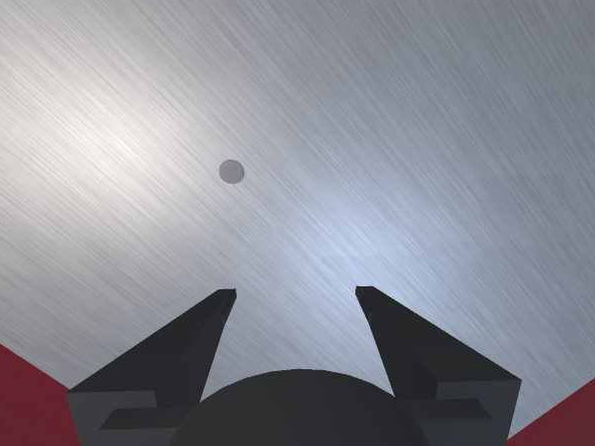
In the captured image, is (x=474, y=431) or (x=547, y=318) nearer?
(x=474, y=431)

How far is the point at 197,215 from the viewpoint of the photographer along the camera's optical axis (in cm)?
22.7

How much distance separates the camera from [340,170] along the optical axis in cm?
22.5

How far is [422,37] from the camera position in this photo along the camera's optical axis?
0.673 ft

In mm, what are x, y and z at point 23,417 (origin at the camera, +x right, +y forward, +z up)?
(-1219, 1131, -867)

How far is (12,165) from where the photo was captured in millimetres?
212

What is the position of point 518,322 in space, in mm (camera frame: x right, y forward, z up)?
(236, 267, -107)

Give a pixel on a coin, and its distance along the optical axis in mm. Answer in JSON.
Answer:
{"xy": [231, 172], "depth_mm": 219}

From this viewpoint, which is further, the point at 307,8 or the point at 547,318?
the point at 547,318

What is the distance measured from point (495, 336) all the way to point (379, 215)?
19.2cm

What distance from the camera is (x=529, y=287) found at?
25.8cm

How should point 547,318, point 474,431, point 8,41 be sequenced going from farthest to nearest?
point 547,318 → point 8,41 → point 474,431

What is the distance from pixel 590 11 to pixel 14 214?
20.01 inches

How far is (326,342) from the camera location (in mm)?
261

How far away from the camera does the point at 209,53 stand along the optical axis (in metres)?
0.201

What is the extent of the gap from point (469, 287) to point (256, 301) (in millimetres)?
216

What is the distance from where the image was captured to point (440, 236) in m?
0.242

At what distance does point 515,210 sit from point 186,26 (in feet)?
1.070
